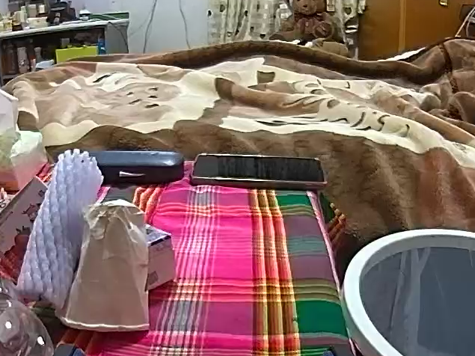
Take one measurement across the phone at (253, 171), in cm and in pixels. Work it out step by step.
Real size ≈ 16.0 cm
Opposite edges: (193, 169), (325, 174)
Apparent size = √((325 − 193)² + (174 − 169)²) = 132 px
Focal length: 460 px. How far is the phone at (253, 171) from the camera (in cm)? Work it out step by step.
Depth = focal length × real size ÷ apparent size = 460 × 16.0 ÷ 132 = 55.8 cm
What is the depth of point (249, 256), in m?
0.393
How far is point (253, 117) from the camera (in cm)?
105.4
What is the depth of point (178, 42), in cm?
271.5
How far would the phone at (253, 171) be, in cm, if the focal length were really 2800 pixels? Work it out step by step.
Depth = focal length × real size ÷ apparent size = 2800 × 16.0 ÷ 132 = 339.4 cm
